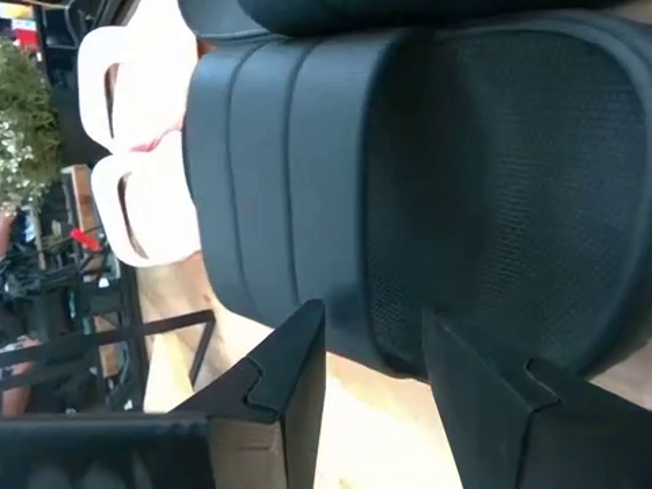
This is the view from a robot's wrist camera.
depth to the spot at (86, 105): 35.9 cm
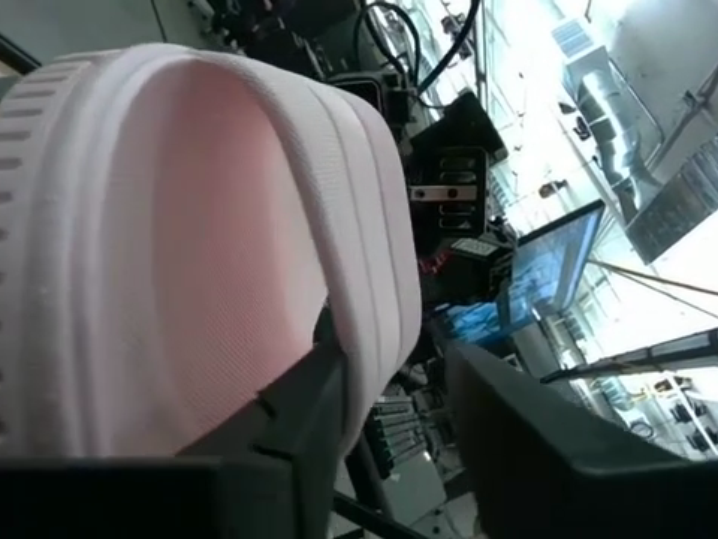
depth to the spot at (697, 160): 264.0 cm
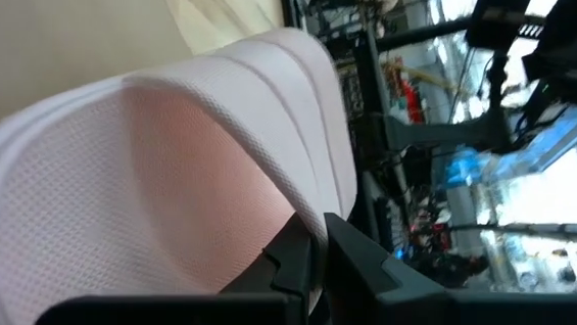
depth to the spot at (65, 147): 9.9 cm
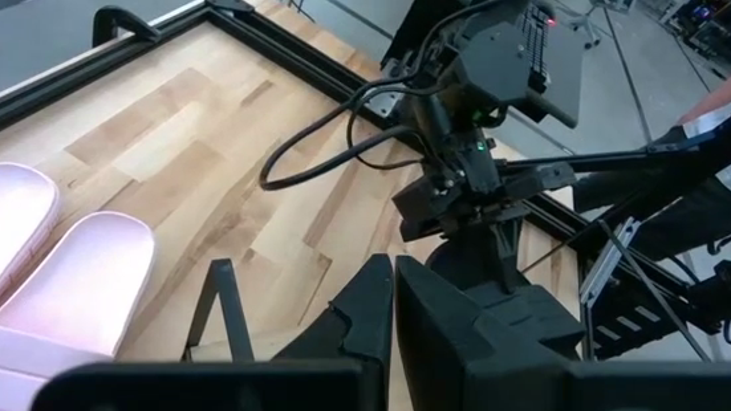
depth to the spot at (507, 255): 41.0 cm
